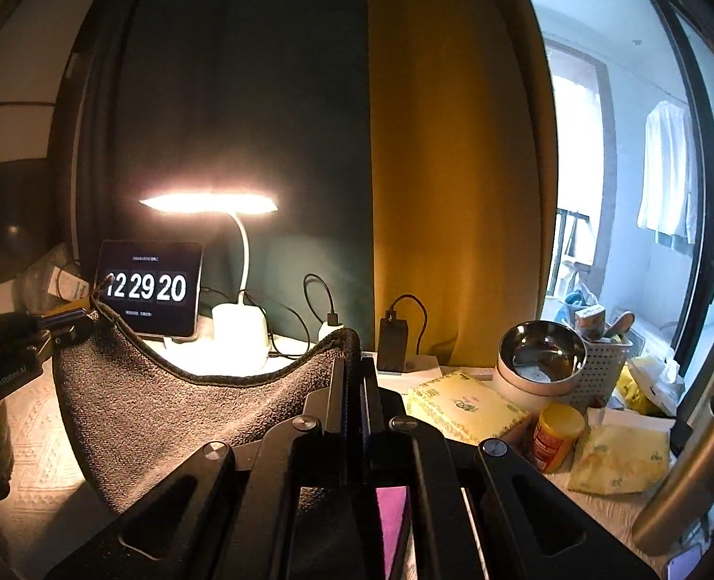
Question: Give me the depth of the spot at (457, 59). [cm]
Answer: 28.0 cm

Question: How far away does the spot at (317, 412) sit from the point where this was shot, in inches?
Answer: 3.4 in

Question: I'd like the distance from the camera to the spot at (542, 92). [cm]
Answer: 25.9 cm

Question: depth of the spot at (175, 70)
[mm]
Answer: 364 mm

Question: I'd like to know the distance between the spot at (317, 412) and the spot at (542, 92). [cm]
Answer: 43.3 cm

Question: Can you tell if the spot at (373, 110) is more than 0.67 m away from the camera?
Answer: nope

